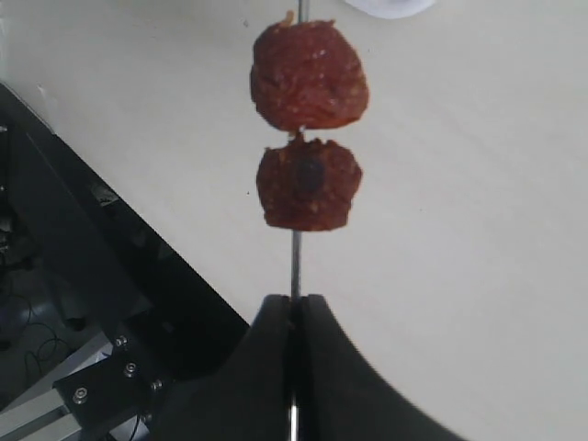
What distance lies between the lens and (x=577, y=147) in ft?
0.607

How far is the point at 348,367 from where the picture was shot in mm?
82

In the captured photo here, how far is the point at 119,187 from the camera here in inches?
15.78

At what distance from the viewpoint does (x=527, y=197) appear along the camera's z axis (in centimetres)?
20.0

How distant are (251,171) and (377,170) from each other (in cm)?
9.3

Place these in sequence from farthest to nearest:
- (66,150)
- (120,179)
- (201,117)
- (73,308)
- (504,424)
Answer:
(73,308)
(66,150)
(120,179)
(201,117)
(504,424)

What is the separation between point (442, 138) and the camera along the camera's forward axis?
21.8cm

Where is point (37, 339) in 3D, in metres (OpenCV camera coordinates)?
(-1.378, 0.733, 2.465)

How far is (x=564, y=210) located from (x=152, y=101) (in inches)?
11.25

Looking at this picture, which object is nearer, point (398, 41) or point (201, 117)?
point (398, 41)

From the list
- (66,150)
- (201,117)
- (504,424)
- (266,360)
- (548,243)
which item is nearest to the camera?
(266,360)

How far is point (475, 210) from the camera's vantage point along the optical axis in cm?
21.4

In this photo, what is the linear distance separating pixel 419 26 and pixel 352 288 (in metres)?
0.144

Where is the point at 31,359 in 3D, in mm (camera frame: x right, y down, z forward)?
(-1459, 872, 2553)

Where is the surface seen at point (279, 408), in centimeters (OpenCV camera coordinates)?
(-0.2, 3.1, 6.9)

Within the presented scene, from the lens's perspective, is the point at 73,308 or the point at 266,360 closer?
the point at 266,360

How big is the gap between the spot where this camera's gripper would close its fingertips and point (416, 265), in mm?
134

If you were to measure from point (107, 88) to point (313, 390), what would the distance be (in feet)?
1.218

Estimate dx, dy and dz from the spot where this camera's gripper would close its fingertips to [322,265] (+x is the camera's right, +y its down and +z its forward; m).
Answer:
(0.018, 0.006, 0.157)

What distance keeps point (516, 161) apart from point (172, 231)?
259 millimetres

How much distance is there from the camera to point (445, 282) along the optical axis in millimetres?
229

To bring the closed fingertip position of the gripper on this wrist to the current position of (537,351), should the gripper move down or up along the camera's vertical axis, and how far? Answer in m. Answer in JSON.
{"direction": "down", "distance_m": 0.035}

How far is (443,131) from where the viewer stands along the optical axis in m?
0.217

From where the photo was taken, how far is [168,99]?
0.340 m

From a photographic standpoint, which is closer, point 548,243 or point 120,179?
point 548,243

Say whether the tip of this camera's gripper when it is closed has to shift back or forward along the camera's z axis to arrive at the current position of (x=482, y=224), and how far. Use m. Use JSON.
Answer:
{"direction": "forward", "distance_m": 0.093}
